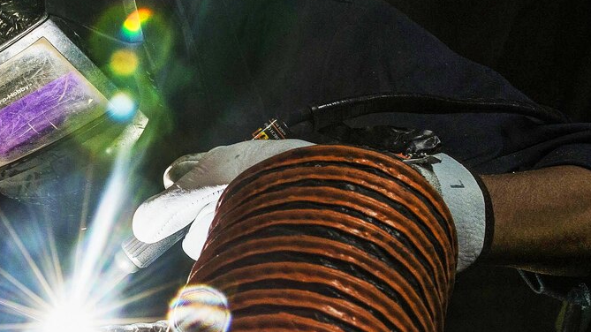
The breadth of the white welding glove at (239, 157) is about 10.3 cm.
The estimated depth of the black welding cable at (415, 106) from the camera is 58.0 cm.
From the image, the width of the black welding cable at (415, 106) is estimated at 1.4 cm.
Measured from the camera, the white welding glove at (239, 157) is 48.0 cm away.
